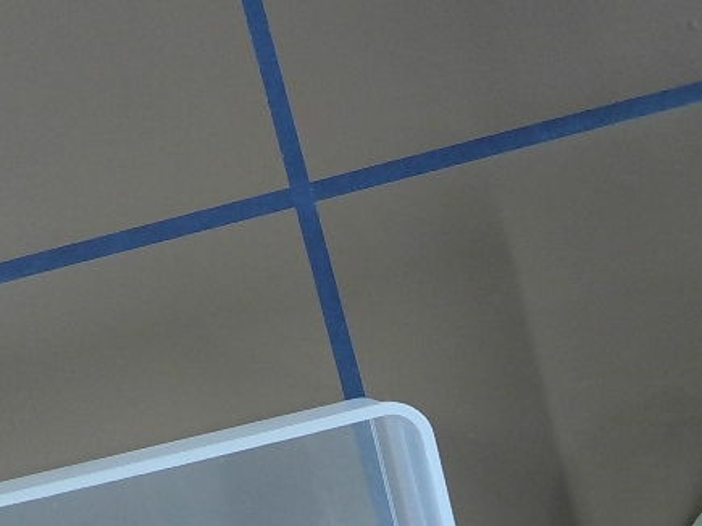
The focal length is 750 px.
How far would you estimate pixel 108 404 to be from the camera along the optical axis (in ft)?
1.134

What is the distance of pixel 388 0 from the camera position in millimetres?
363

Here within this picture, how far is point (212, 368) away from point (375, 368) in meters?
0.077

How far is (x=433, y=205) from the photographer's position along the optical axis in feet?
1.178

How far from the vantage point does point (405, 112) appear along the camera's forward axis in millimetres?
361

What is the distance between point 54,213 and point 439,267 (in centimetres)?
18.4

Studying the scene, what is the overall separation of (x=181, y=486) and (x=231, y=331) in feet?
0.248

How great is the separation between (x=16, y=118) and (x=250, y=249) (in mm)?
128

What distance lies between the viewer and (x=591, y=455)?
0.357m

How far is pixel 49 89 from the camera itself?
1.155ft

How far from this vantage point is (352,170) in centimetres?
35.8

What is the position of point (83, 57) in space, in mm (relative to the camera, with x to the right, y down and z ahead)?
(-128, -98, 354)

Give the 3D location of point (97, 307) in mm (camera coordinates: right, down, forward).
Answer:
(-119, 21, 348)

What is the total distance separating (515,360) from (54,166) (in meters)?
0.237

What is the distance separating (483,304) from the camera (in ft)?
1.175

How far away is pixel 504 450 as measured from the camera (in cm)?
35.5

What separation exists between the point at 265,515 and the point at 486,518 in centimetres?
10.3

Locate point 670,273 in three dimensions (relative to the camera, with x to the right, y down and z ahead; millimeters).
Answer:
(151, 5, 364)
